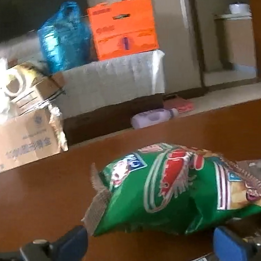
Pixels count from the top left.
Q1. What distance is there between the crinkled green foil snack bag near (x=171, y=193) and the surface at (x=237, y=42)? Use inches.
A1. Best guess: 137.4 in.

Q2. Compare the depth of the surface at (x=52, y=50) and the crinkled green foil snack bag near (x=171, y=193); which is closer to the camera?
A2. The crinkled green foil snack bag near (x=171, y=193), I think.

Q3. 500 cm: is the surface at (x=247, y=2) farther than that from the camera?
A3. No.

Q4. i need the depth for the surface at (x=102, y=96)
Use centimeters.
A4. It's about 170.0 cm away.

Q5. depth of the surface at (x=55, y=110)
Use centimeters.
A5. It's roughly 123.0 cm from the lens.

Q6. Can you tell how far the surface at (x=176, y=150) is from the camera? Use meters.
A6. Looks like 0.184 m.

